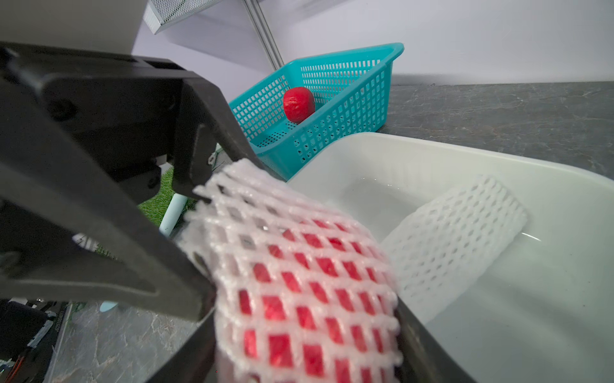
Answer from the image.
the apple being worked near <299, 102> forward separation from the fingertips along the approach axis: 422 millimeters
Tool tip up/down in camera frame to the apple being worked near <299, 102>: Up
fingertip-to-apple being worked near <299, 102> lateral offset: 23 millimeters left
